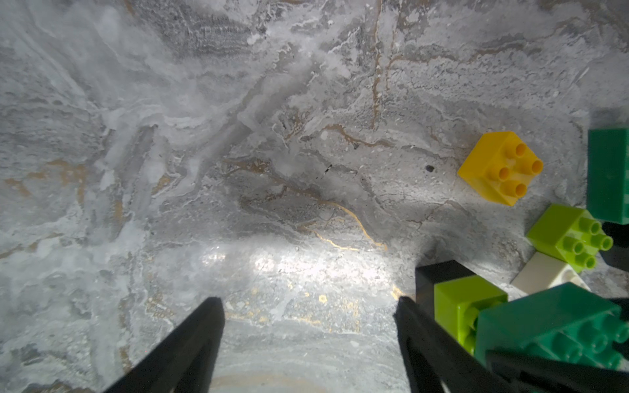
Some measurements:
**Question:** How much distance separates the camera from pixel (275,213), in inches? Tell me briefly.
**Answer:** It's about 5.4 inches away.

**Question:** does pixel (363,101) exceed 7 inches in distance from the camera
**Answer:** no

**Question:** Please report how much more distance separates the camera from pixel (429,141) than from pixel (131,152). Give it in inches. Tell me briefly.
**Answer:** 1.0 inches behind.

